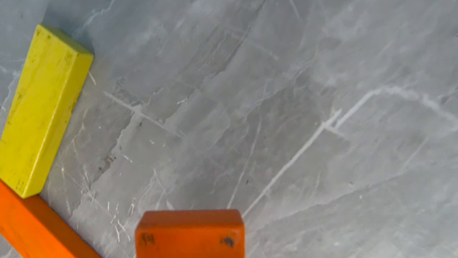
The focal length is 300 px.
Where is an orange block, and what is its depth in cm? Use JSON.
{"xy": [189, 245], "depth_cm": 8.3}
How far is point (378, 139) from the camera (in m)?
0.128
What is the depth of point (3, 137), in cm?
18.1
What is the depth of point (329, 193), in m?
0.138
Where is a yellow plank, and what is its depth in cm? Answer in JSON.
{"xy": [59, 60], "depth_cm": 15.8}
